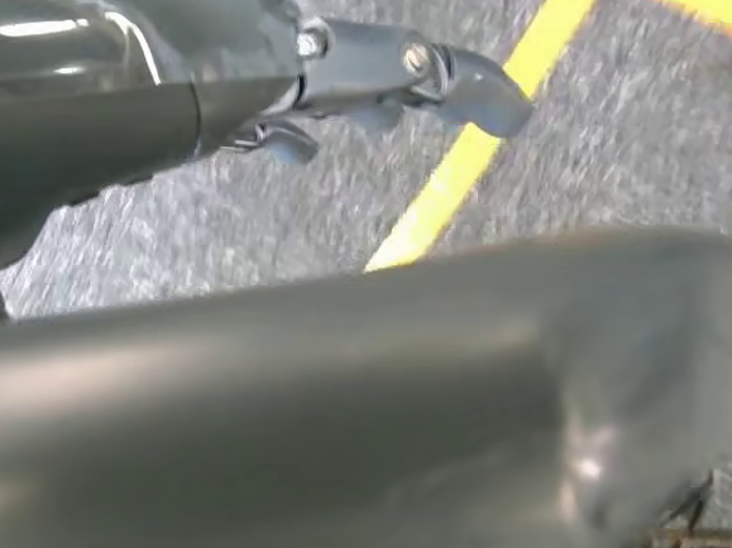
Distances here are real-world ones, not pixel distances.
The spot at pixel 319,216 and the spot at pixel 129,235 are 23.9 centimeters apart.
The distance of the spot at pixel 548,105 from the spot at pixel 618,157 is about 9.1 centimeters.
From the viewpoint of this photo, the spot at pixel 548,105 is 58.7 centimeters away.
